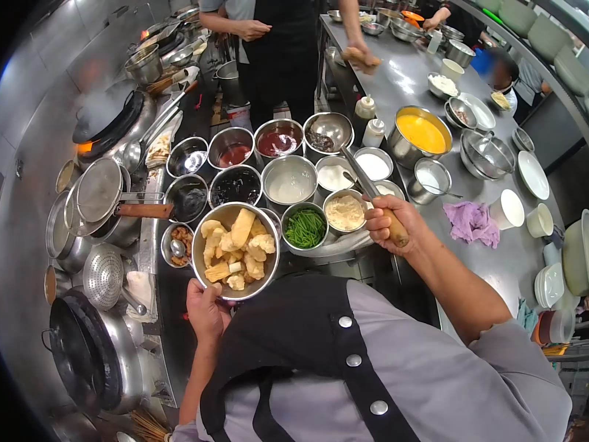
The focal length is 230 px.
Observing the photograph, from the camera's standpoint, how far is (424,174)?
0.577 m

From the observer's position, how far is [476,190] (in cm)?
60.9

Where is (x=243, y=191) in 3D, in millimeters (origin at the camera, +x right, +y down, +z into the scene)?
(-142, -82, 618)

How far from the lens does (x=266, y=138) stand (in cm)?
67.7

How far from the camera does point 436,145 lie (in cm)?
55.4

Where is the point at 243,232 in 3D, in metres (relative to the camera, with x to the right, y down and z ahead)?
(-0.089, 0.019, 0.387)

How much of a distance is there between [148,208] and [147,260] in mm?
254

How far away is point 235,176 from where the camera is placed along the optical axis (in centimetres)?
63.5

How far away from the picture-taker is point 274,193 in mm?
660

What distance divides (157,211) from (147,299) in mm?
276

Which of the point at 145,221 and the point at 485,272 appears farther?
the point at 145,221

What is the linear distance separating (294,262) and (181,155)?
74.8 cm

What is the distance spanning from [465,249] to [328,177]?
47.7cm

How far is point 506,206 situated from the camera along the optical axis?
48.6 centimetres

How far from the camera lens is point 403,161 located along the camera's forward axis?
615 millimetres

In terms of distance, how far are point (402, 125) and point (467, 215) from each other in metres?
0.340

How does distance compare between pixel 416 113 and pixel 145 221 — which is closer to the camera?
pixel 416 113

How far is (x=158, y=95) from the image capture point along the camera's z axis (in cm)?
96.4

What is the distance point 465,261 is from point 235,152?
81.2 centimetres

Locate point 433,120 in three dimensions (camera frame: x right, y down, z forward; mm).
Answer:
(432, -323, 568)
